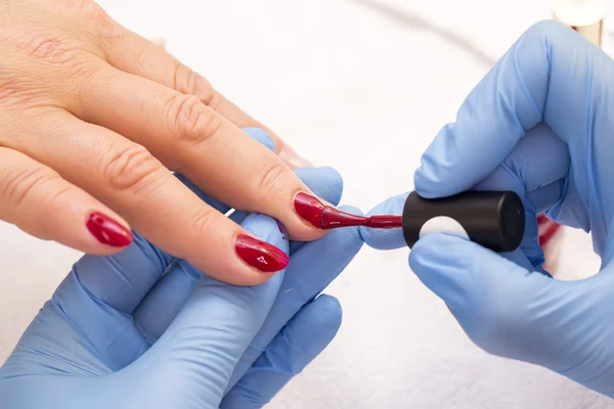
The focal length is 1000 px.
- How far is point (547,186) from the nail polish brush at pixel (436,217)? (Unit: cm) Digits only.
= 5.0
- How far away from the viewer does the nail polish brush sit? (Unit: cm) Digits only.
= 28.3
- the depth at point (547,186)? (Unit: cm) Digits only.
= 31.3
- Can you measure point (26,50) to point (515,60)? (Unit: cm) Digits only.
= 15.7
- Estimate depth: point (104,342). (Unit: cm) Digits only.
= 30.6
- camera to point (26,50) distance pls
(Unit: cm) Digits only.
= 32.6
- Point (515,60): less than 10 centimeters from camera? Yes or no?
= No
